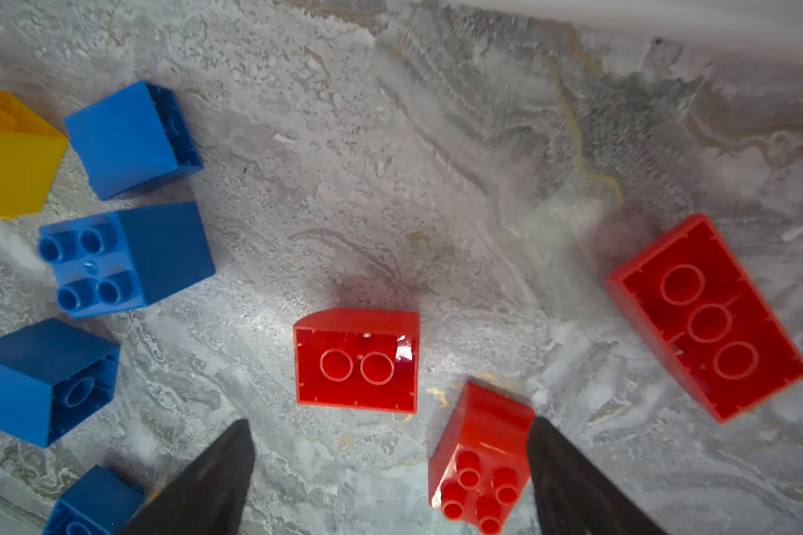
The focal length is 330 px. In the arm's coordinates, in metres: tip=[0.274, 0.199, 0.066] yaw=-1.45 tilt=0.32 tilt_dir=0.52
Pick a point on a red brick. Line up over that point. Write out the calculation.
Red brick: pixel (480, 463)
Going straight down, the gripper lands at: (394, 375)
Error right in the picture: about 0.034 m
Error up in the picture: about -0.036 m
Picture right, in the arm's axes = (cos(yaw), sin(yaw)) = (cos(-1.45), sin(-1.45)) = (0.121, -0.993)
Picture up, in the arm's axes = (-sin(yaw), cos(yaw)) = (0.993, 0.121)
Move = error right * picture right + error up * picture up = 0.034 * (0.121, -0.993) + (-0.036) * (0.993, 0.121) = (-0.032, -0.038) m
Goal = tip + move = (0.274, 0.199) + (-0.032, -0.038) = (0.242, 0.161) m
Distance to move = sqrt((-0.032)^2 + (-0.038)^2) = 0.050 m
Lined up before the move (within 0.02 m)? 0.050 >= 0.02, so no
